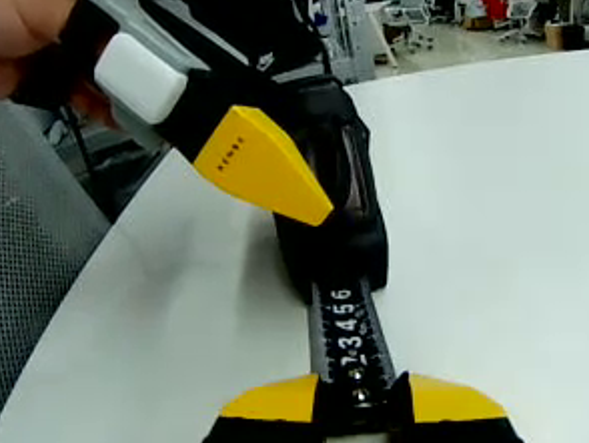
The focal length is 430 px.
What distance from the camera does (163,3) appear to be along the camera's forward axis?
0.579 feet

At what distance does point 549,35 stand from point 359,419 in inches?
174.55

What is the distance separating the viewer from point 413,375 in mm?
105

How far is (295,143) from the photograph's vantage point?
6.67 inches

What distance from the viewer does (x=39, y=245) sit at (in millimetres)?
251

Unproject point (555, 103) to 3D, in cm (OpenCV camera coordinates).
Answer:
(23.5, -10.5, 32.0)

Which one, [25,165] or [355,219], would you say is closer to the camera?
[355,219]

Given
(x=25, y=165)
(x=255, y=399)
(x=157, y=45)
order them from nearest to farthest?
1. (x=255, y=399)
2. (x=157, y=45)
3. (x=25, y=165)

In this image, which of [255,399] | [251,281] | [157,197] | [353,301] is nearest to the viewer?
[255,399]

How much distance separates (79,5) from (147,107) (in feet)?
0.173

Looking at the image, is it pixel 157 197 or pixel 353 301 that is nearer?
pixel 353 301

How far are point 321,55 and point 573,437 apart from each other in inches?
41.24

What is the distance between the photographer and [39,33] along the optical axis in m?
0.138

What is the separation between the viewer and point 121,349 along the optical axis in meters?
0.182

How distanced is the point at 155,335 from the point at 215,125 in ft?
0.341

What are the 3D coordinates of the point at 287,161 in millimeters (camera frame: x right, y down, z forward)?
(-3, -21, 147)

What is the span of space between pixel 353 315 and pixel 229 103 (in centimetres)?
8.8

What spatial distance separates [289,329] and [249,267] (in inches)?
2.18

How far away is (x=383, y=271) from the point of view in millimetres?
172

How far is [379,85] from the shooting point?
49.8 cm

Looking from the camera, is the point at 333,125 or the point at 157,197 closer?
the point at 333,125

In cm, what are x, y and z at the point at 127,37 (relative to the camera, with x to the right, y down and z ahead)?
(-6.2, -6.2, 13.2)

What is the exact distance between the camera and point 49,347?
193 millimetres
